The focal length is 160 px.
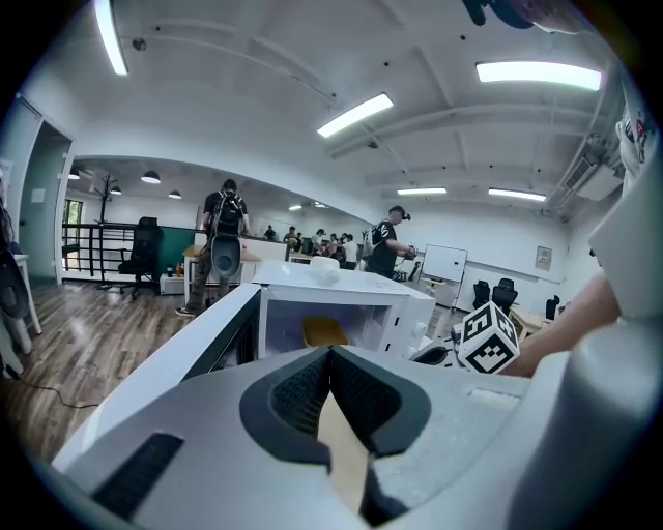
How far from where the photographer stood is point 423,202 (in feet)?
14.691

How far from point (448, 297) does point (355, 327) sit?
190.2cm

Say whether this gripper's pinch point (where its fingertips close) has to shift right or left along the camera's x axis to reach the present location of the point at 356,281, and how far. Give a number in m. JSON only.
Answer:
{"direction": "right", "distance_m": 0.063}

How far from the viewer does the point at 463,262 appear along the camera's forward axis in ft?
11.881

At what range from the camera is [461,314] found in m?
3.563

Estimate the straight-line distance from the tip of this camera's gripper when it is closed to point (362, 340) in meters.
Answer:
0.409

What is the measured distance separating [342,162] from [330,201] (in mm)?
1250

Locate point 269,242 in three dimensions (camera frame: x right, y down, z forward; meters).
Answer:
(-1.277, -0.507, 3.138)

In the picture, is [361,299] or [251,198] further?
[251,198]

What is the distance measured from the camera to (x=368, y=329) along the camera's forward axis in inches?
17.85

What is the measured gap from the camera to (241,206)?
5.350 feet

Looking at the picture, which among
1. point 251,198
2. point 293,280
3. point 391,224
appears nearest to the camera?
point 293,280

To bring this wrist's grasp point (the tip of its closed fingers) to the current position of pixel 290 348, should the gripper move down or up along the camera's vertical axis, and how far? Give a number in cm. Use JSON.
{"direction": "down", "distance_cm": 17.1}

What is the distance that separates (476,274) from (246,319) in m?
5.360

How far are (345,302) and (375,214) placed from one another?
5524 millimetres

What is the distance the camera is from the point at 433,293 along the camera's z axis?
185.4 cm

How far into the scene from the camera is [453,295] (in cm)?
191.4

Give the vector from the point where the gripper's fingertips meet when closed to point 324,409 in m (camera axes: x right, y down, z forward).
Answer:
(-0.022, 0.259, 0.163)

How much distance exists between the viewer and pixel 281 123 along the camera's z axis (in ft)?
8.562

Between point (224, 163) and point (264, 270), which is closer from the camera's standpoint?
point (264, 270)

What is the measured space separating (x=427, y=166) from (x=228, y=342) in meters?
4.651

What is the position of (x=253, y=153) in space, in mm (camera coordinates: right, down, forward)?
(-1519, -2223, 2496)

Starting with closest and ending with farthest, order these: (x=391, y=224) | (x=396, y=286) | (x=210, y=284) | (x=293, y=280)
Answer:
(x=293, y=280) < (x=396, y=286) < (x=391, y=224) < (x=210, y=284)

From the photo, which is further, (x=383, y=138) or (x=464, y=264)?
(x=464, y=264)

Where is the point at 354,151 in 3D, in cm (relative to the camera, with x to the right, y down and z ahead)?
(55.7, -270.9, 317.3)

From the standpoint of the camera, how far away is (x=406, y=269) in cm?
497.2

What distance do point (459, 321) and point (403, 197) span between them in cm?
421.4
